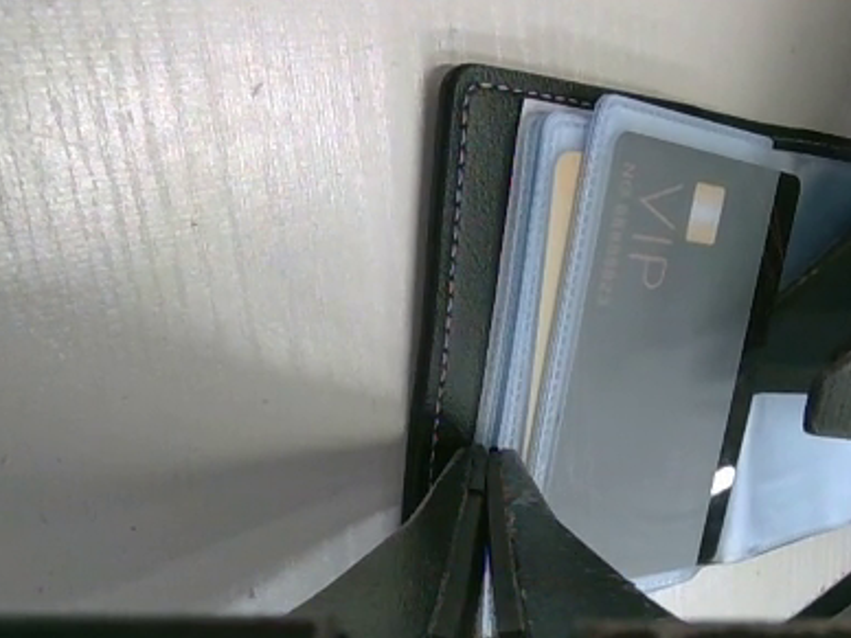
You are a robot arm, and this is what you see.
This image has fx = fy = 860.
What's the sideways direction that gets the gripper in line with the dark grey card @ (x=685, y=222)?
Answer: right
On the image's horizontal axis, does the dark grey card @ (x=685, y=222) fall left or right of the card holder @ (x=479, y=106)?
Answer: right
